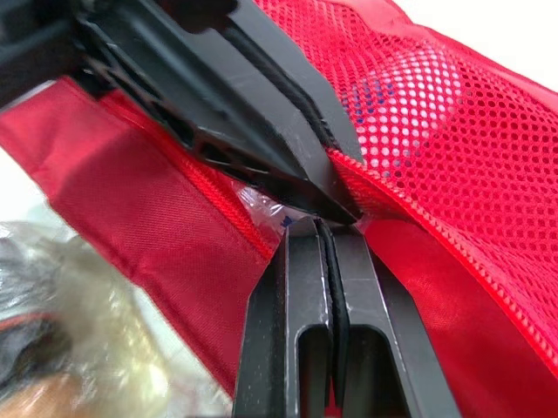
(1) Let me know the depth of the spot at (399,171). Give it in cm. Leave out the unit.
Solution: 11.5
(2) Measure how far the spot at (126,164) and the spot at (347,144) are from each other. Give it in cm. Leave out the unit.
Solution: 8.5
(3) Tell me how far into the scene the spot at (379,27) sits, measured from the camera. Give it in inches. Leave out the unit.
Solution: 6.1
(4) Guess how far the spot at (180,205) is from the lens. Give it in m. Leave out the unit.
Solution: 0.120
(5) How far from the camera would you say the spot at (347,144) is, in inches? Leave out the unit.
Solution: 3.2
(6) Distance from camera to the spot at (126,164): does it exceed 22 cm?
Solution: No.
